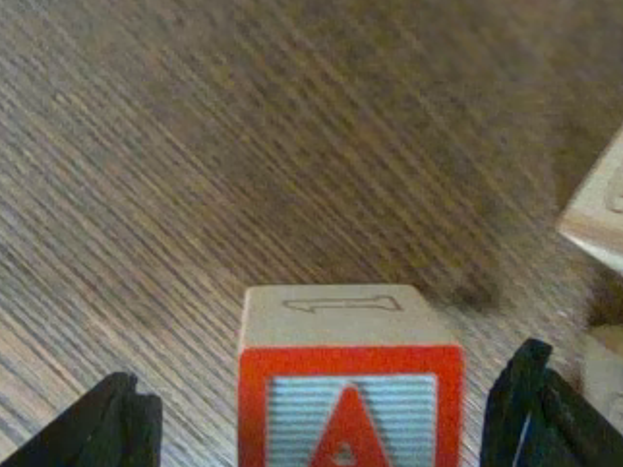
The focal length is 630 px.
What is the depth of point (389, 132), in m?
0.112
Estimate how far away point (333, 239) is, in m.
0.113
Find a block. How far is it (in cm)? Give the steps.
Location: (349, 347)
Edge pixels: (238, 407), (461, 407)
Size in the image = 461 - 238 = 223 px
True size ~ 2.7 cm
Depth = focal length * true size / size in the image = 630 * 2.7 / 223 = 7.6 cm
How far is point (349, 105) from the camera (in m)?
0.112
